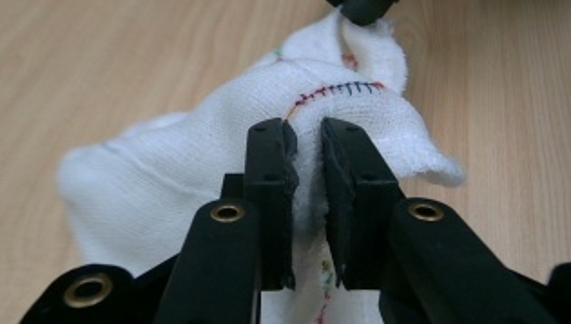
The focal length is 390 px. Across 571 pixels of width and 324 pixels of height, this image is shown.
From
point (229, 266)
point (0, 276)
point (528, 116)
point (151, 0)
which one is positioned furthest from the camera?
point (151, 0)

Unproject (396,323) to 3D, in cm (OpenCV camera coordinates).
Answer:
(2.0, 3.0, 7.3)

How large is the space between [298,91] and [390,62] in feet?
0.224

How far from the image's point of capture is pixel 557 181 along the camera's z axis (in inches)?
7.13

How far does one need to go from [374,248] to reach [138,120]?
0.551 feet

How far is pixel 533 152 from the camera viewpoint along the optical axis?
0.623 feet

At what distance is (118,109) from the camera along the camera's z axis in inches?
8.61

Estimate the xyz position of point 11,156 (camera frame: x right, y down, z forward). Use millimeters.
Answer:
(-145, -3, 204)

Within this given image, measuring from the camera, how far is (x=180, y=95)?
0.729 ft

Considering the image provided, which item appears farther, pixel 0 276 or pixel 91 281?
pixel 0 276

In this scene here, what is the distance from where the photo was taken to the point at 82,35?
25.7cm

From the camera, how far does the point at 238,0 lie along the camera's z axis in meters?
0.268

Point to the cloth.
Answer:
(164, 190)

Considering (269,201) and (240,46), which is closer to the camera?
(269,201)

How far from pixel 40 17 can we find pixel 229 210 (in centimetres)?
27.7

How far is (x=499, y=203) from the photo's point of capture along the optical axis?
17.6 centimetres

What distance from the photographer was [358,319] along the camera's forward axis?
0.148 m
